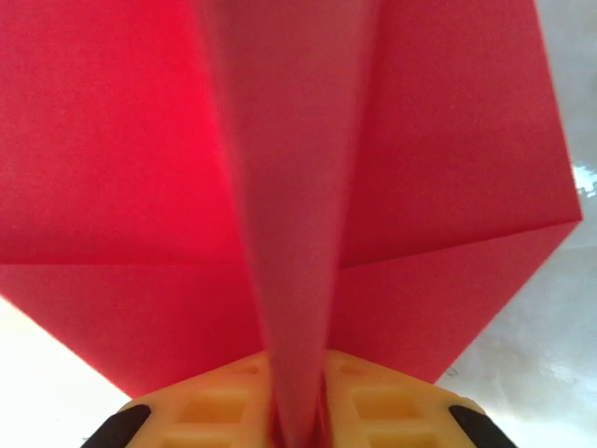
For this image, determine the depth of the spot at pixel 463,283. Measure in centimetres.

8.1 centimetres

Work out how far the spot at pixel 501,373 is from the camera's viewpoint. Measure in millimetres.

87 millimetres

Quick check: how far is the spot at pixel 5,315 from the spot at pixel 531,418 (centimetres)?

15.8 centimetres

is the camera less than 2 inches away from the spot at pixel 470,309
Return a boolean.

false

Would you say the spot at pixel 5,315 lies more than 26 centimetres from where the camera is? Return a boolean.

false

